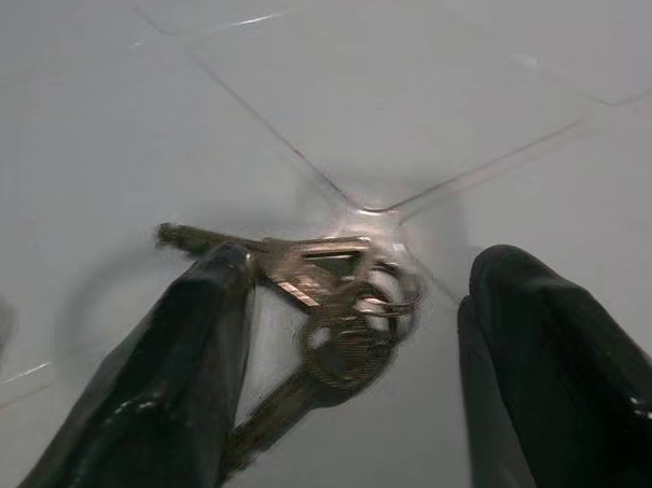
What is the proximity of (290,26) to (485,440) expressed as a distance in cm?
16.7

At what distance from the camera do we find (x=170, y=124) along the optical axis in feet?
0.463

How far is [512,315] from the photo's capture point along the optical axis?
8.1cm

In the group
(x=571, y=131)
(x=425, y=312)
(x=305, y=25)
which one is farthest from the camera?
(x=305, y=25)

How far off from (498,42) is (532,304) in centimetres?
15.1

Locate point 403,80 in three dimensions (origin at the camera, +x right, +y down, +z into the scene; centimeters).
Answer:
(2.9, -6.1, 16.3)

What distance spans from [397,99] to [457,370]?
0.099 meters

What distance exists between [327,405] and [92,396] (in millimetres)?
45

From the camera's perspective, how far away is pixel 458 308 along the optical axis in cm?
10.5

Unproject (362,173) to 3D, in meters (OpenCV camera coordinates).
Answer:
(0.011, -0.021, 0.132)

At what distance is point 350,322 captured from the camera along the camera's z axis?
0.321 feet

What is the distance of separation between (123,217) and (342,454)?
81 mm

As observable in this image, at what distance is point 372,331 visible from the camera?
0.319ft

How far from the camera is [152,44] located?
16.9 cm

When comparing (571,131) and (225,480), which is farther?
(571,131)

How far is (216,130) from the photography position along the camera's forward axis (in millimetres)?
140

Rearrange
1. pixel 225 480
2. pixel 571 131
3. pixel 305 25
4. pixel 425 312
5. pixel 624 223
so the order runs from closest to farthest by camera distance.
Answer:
pixel 225 480 < pixel 425 312 < pixel 624 223 < pixel 571 131 < pixel 305 25

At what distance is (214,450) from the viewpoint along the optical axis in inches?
2.94

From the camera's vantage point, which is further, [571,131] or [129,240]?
[571,131]

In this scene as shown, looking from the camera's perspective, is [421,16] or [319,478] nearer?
[319,478]

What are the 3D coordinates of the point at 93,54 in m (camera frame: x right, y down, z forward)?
(-0.087, -0.071, 0.163)

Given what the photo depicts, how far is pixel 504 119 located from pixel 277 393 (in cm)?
12.1

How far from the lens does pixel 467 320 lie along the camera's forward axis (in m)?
0.103
